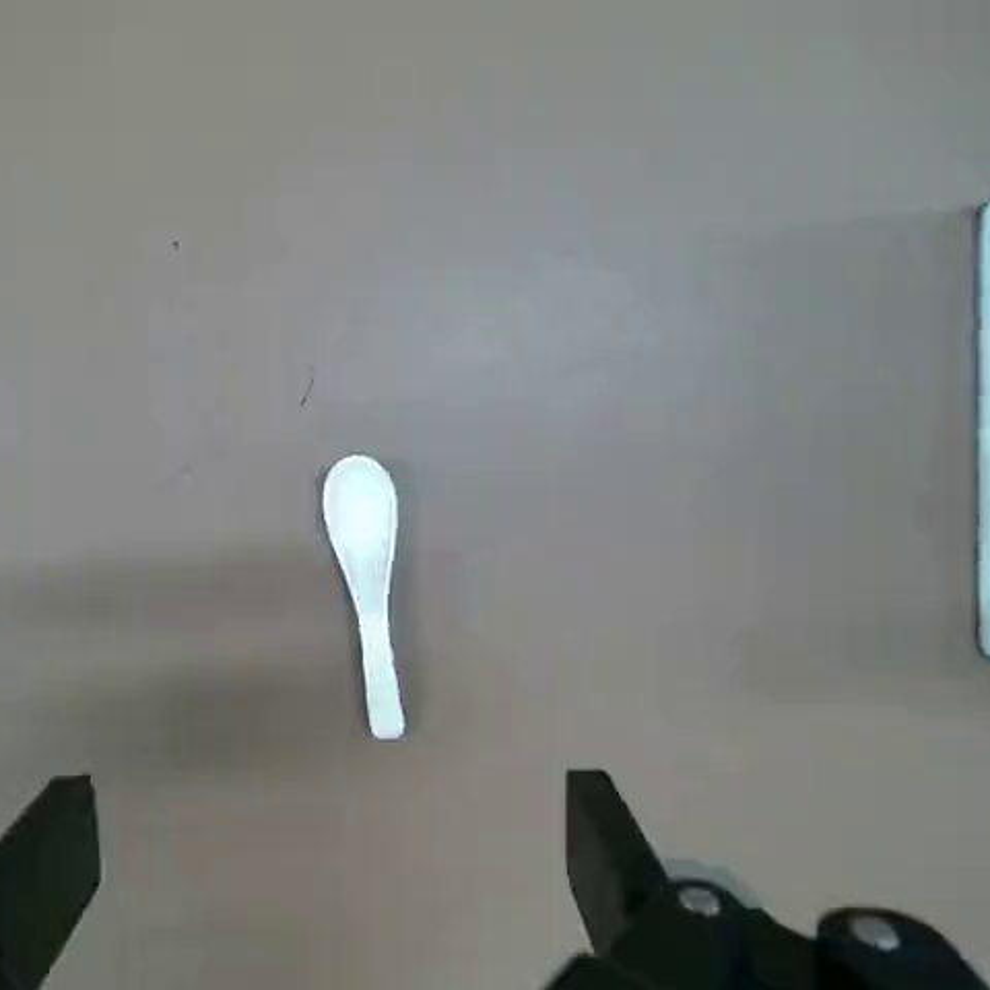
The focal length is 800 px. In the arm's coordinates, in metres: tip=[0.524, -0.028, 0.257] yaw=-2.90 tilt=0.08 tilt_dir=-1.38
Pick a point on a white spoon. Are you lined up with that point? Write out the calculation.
White spoon: at (359, 485)
Spot straight below the gripper: (365, 589)
Error right in the image ≈ -0.003 m
Error up in the image ≈ 0.052 m
Image right, in the arm's axes = (cos(yaw), sin(yaw)) = (cos(-2.90), sin(-2.90)) = (-0.971, -0.239)
Image up, in the arm's axes = (-sin(yaw), cos(yaw)) = (0.239, -0.971)
Move = error right × image right + error up × image up = -0.003 × (-0.971, -0.239) + 0.052 × (0.239, -0.971) = (0.015, -0.050) m
Target = tip + move = (0.524, -0.028) + (0.015, -0.050) = (0.539, -0.078) m
Length of the move = √(0.015² + (-0.050)²) = 0.052 m
Lined up (within 0.02 m)? 0.052 ≥ 0.02, so no
